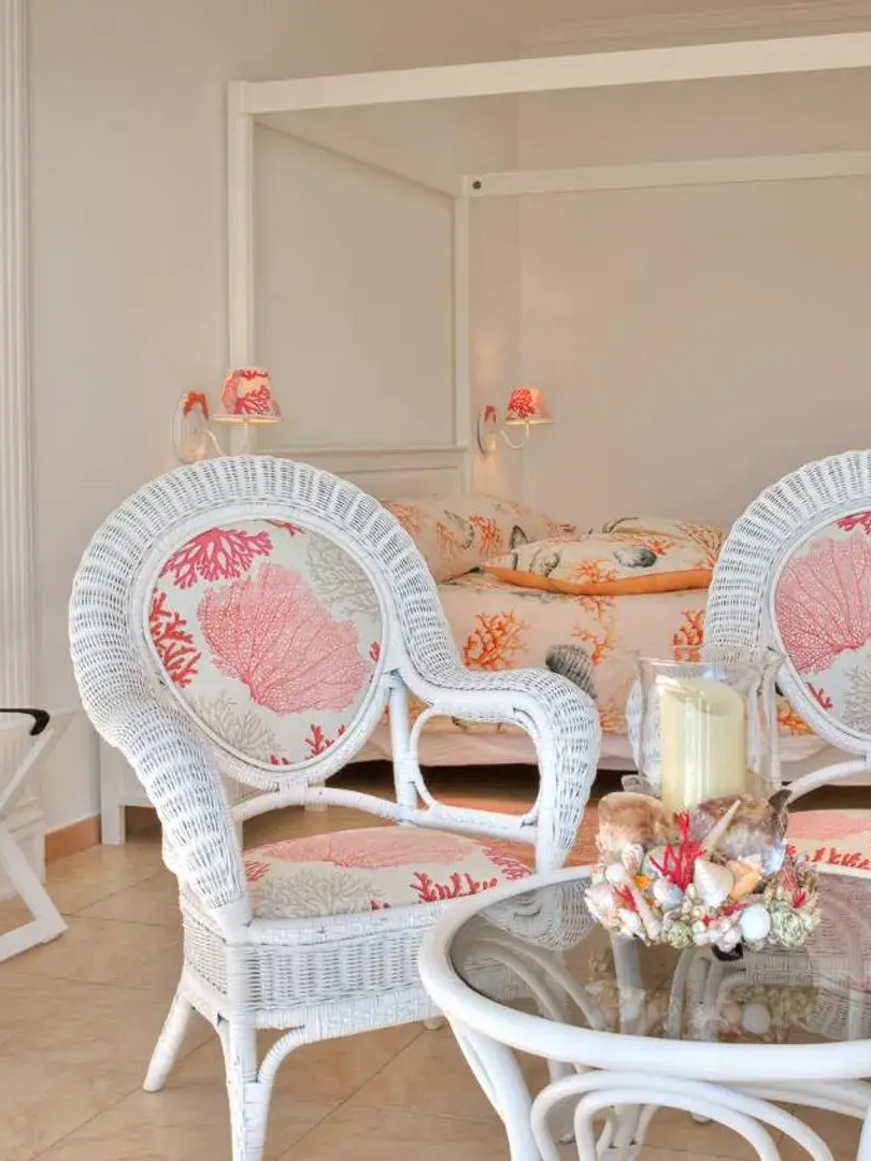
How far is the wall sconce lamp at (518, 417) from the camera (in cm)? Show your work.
Endpoints: (479, 421), (549, 421)
Physical size ≈ 27.4 cm
Size in the image = 549 - 479 = 70 px
Focal length ≈ 1550 px
Distance from the camera = focal length × physical size / size in the image = 1550 × 27.4 / 70 = 606.7 cm
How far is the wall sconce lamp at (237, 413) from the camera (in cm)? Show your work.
Endpoints: (176, 417), (280, 417)
Physical size ≈ 27.2 cm
Size in the image = 280 - 176 = 104 px
Distance from the camera = focal length × physical size / size in the image = 1550 × 27.2 / 104 = 405.4 cm
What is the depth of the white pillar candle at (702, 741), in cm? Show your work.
Endpoints: (695, 676), (695, 806)
Physical size ≈ 12.8 cm
Size in the image = 806 - 676 = 130 px
Distance from the camera = focal length × physical size / size in the image = 1550 × 12.8 / 130 = 152.6 cm
